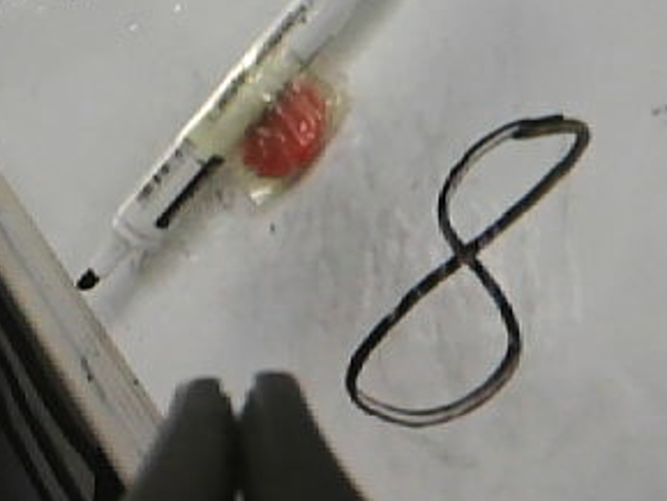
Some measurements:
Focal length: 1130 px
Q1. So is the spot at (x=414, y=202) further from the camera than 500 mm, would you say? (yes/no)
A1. no

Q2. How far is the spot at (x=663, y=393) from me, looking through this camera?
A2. About 25.0 cm.

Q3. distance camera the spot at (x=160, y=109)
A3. The depth is 37.4 cm.

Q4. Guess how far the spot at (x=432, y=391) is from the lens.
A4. 28.3 cm, roughly.

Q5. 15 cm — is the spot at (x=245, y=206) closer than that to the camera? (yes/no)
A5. no

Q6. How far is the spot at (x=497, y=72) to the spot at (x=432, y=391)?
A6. Around 8.4 cm.

